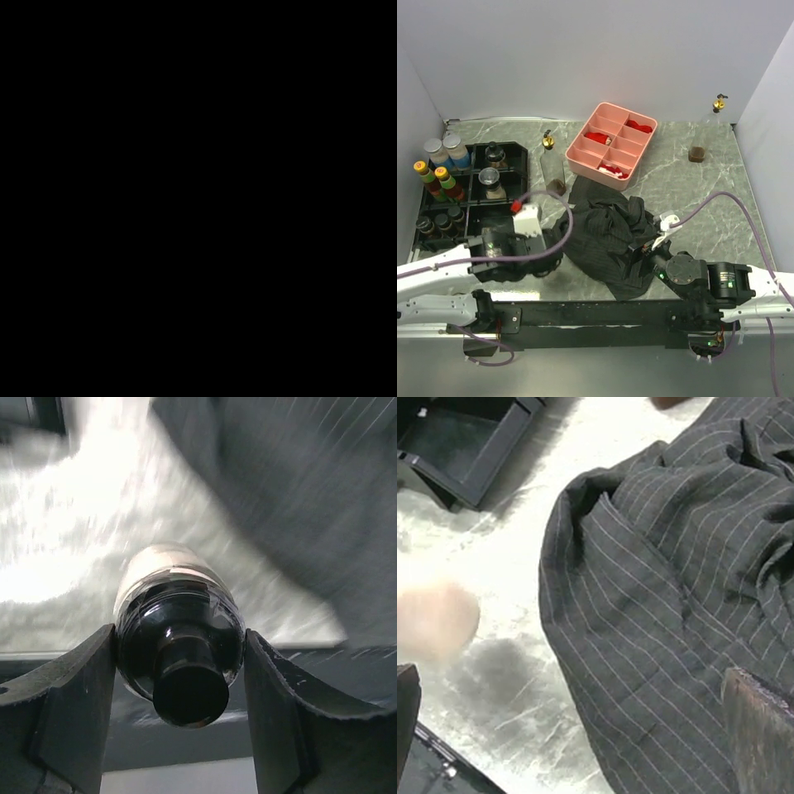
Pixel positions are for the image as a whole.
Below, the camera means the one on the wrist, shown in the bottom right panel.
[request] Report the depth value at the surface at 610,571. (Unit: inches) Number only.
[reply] 14.5
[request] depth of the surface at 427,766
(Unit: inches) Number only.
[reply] 15.7
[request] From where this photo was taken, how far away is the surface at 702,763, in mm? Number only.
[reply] 304
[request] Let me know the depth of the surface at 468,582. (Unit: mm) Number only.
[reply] 468
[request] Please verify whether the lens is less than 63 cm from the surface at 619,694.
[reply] Yes
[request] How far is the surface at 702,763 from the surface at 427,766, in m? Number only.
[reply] 0.214
